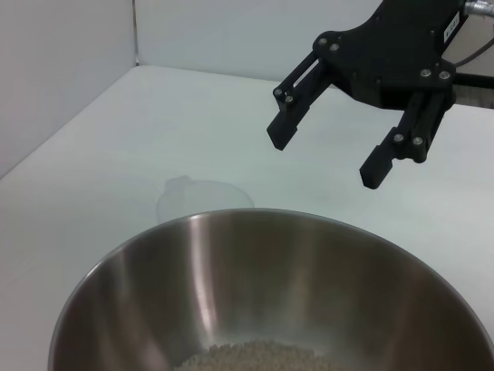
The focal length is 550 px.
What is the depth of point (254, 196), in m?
0.54
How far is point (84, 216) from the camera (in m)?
0.51
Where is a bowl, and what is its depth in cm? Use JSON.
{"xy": [199, 281], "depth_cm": 37.0}
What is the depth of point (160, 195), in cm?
53.8
